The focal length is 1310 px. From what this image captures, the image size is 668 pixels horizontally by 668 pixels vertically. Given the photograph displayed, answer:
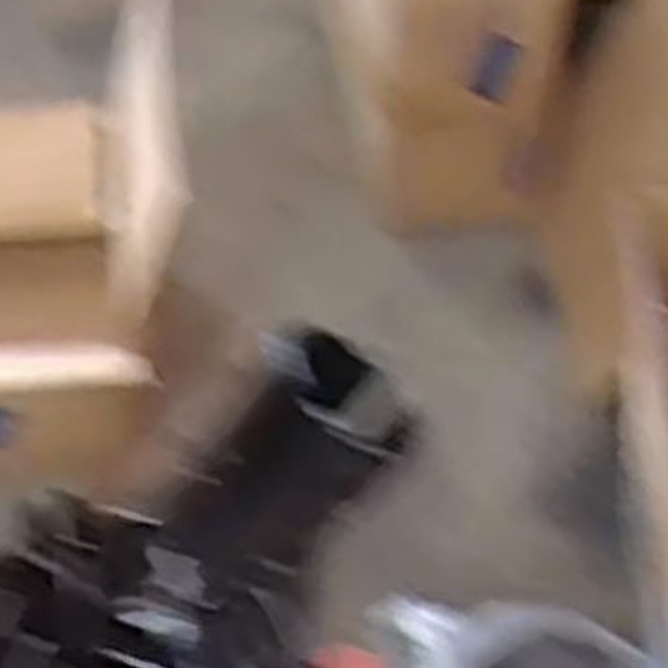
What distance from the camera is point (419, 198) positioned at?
114.6 cm

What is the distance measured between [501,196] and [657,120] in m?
0.15

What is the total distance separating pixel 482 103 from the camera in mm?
1077

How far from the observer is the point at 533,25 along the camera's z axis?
3.421ft

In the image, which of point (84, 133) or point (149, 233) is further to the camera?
point (84, 133)

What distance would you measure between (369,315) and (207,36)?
42.7cm

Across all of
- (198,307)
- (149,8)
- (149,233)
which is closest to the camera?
(149,233)

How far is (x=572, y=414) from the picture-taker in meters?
1.02

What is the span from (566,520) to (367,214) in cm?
37.9

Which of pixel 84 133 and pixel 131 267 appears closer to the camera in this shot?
pixel 131 267

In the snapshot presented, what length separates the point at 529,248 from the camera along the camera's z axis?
112.9 cm

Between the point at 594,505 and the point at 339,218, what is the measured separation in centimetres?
37.8

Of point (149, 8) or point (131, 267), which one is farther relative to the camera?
point (149, 8)

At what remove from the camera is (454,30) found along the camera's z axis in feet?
3.43

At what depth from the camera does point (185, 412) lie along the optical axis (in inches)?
40.93

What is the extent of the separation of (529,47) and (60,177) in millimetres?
387

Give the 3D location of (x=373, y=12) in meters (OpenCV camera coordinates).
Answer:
(0.033, -0.272, 1.102)

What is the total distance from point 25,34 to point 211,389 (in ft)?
1.77

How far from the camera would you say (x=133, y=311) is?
87.3 cm

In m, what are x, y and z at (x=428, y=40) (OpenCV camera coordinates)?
(0.076, -0.236, 1.048)

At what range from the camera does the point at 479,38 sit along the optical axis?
1.05m

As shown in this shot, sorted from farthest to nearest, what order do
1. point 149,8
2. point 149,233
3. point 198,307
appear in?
point 198,307 → point 149,8 → point 149,233

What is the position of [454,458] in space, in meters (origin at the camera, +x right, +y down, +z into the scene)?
(0.091, 0.094, 0.993)
